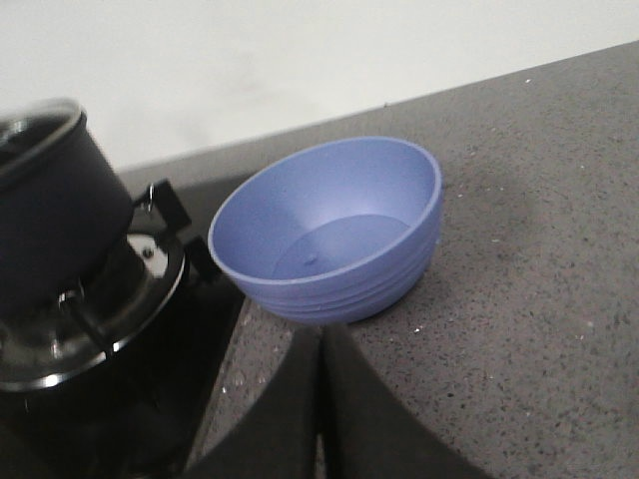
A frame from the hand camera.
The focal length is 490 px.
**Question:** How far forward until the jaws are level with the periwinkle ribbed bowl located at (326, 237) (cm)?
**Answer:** 23.9 cm.

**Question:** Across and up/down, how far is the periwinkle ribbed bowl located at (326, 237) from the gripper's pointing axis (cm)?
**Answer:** Right: 0.6 cm / down: 6.2 cm.

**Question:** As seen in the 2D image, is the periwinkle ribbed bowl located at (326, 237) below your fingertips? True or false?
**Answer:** False.

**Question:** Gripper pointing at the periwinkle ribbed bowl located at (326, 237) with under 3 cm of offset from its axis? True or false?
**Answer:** False.

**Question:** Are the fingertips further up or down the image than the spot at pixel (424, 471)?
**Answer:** Up.

